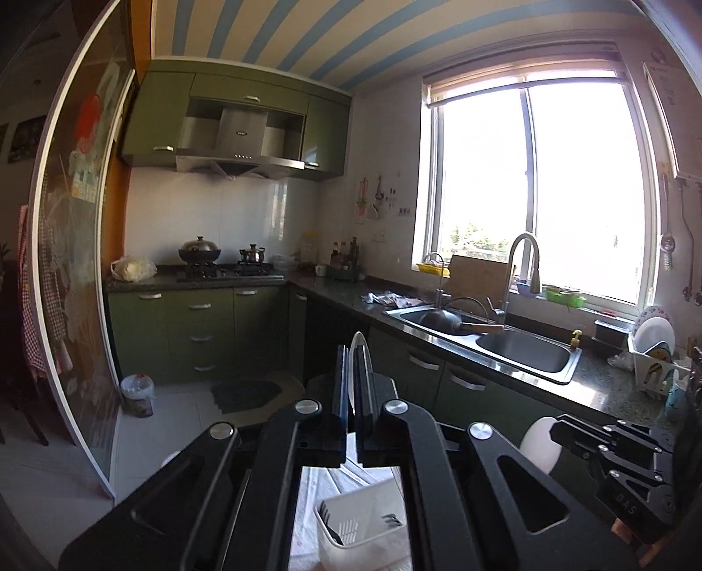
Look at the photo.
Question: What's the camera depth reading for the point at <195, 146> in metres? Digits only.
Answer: 1.71

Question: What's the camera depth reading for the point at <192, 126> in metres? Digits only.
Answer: 1.64

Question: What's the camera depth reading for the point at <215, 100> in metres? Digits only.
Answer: 1.40

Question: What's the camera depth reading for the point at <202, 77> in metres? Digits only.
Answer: 1.27

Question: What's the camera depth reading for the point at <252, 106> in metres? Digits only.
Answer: 1.56

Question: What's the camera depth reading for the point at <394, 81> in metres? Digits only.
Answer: 1.64

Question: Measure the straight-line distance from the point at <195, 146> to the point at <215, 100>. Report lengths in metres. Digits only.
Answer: 0.47

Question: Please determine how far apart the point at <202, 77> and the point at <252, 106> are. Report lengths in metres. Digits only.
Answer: 0.48

